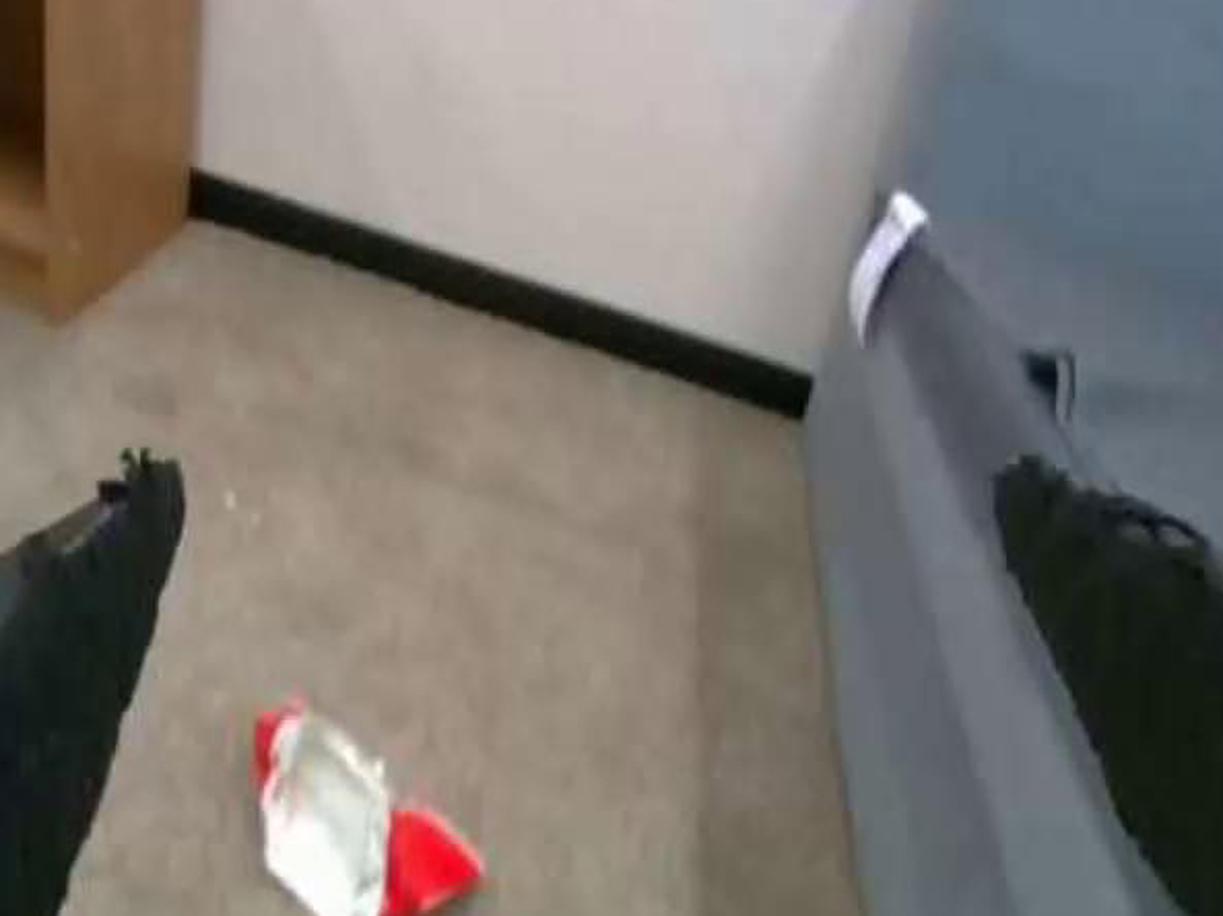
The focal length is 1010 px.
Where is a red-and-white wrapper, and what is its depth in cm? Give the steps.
Location: (370, 861)
Edge pixels: (285, 884), (385, 783)
Size in the image = sqrt((385 - 285)**2 + (884 - 783)**2) = 142 px
Physical size ~ 8.6 cm
Distance = focal length * physical size / size in the image = 1010 * 8.6 / 142 = 61.2 cm
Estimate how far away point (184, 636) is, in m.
0.757
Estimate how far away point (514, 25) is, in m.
1.180
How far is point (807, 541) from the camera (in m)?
1.078
